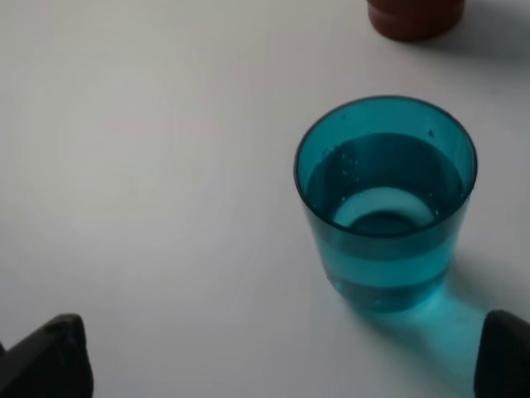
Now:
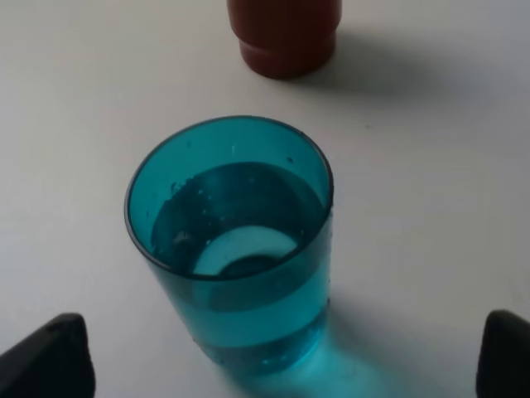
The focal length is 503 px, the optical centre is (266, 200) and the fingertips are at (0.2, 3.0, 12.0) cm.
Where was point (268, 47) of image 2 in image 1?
[396, 14]
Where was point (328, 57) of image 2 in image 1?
[455, 22]
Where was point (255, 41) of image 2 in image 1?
[384, 6]
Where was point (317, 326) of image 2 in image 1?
[439, 280]
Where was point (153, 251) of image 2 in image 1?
[309, 202]
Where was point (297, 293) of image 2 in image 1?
[428, 254]
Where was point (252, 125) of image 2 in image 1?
[401, 104]
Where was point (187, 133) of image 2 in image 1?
[344, 109]
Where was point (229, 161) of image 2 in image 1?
[375, 131]
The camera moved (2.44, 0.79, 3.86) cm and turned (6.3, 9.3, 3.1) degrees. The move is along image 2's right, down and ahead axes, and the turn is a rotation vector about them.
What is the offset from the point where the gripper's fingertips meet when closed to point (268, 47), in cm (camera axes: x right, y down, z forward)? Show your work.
Same point in image 1: (396, 14)
Lens distortion: small
With the camera's turn undone = (396, 14) rotated by (-6.3, -9.3, -3.1) degrees = (301, 74)
Shift in x = 301 - 268 = 33 px
Pixels from centre = 301 - 266 = 35 px
Depth = (focal length * move right - pixels from centre * move ahead) / shift = (503 * 2.44 - 35 * 3.86) / 33 = (1227.32 - 135.1) / 33 = 1092.22 / 33 = 33.1 cm
Right of the camera = (x - centre x) * depth / focal length = (268 - 266) * 33.1 / 503 = 0.1 cm
Down from the camera = (y - centre y) * depth / focal length = (47 - 200) * 33.1 / 503 = -10.1 cm
From the fingertips = (right, down, depth) - fingertips = (0.1, -10.1, 33.1) - (0.2, 3.0, 12.0) = (-0.1, -13.1, 21.1) cm
Is that point where the fingertips would close? no
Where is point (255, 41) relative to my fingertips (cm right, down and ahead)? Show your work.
Same point in image 1: (384, 6)
Lens distortion: small
With the camera's turn undone = (384, 6) rotated by (-6.3, -9.3, -3.1) degrees = (289, 67)
Shift in x = 289 - 255 = 34 px
Pixels from centre = 289 - 266 = 23 px
Depth = (focal length * move right - pixels from centre * move ahead) / shift = (503 * 2.44 - 23 * 3.86) / 34 = (1227.32 - 88.78) / 34 = 1138.54 / 34 = 33.5 cm
Right of the camera = (x - centre x) * depth / focal length = (255 - 266) * 33.5 / 503 = -0.7 cm
Down from the camera = (y - centre y) * depth / focal length = (41 - 200) * 33.5 / 503 = -10.6 cm
From the fingertips = (right, down, depth) - fingertips = (-0.7, -10.6, 33.5) - (0.2, 3.0, 12.0) = (-0.9, -13.6, 21.5) cm
Is that point where the fingertips would close? no
